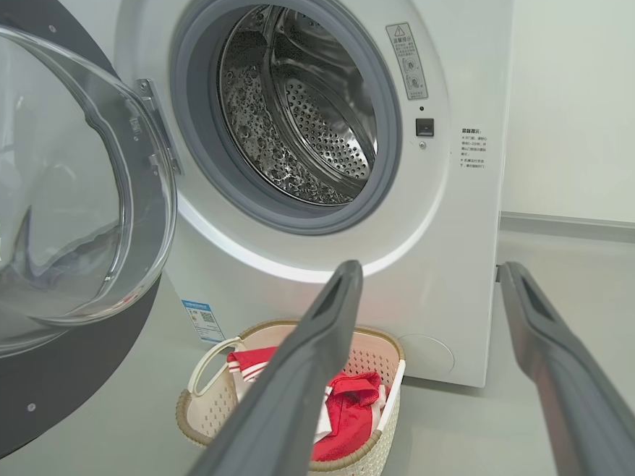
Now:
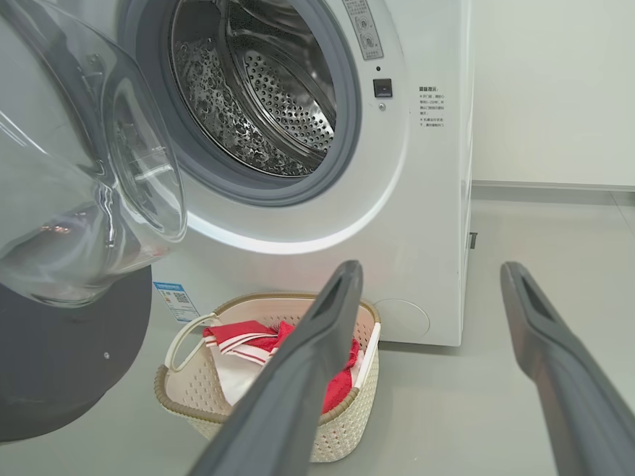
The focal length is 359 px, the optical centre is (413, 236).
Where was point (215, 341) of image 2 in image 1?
[239, 367]
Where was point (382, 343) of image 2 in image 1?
[405, 379]
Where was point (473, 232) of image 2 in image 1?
[499, 264]
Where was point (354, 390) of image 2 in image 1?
[377, 432]
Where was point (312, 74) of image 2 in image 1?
[350, 104]
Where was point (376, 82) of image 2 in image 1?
[418, 121]
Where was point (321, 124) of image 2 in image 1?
[355, 151]
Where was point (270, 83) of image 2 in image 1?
[309, 110]
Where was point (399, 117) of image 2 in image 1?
[439, 156]
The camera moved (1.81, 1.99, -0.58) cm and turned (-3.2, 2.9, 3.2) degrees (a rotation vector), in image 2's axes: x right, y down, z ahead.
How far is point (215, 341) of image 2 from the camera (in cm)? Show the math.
In image 1: (239, 367)
Lens distortion: small
Corrected for the turn = (239, 367) rotated by (3.2, -2.9, -3.2) degrees = (227, 358)
Shift in y = 358 - 341 = 17 px
Pixels from centre = 358 - 236 = 122 px
Depth = (focal length * move down - pixels from centre * move ahead) / shift = (359 * 1.99 - 122 * (-0.58)) / 17 = (714.41 - (-70.76)) / 17 = 785.17 / 17 = 46.2 cm
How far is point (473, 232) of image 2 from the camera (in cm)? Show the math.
In image 1: (499, 264)
Lens distortion: small
Corrected for the turn = (499, 264) rotated by (3.2, -2.9, -3.2) degrees = (481, 239)
Shift in x = 481 - 473 = 8 px, too small to triangulate
Depth by eye ~ 88.2 cm
